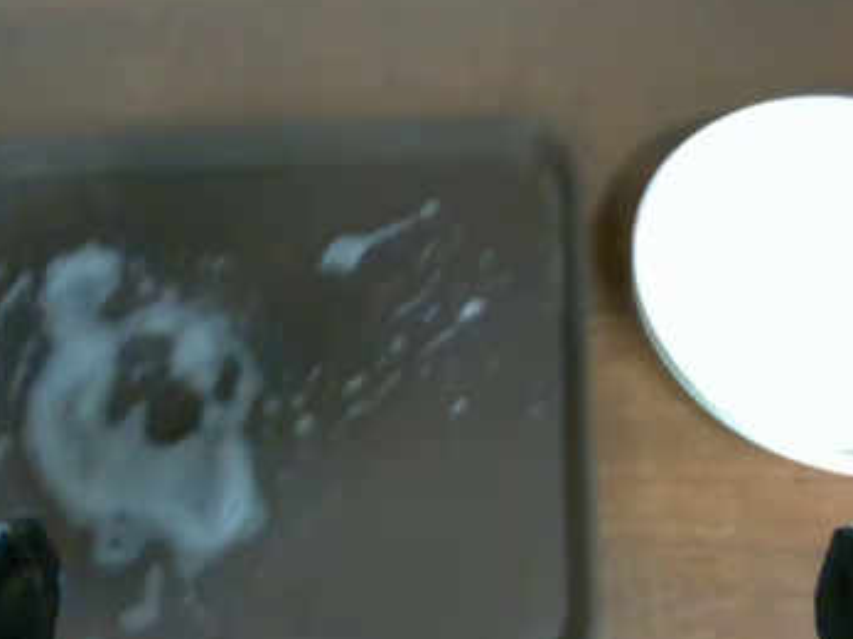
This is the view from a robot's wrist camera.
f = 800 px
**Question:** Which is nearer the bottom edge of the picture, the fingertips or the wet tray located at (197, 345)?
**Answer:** The fingertips.

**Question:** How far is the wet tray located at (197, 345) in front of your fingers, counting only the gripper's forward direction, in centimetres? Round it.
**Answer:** ~28 centimetres.

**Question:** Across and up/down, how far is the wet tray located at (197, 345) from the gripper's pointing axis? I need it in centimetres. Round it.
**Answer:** 12 centimetres to the left, 13 centimetres down.

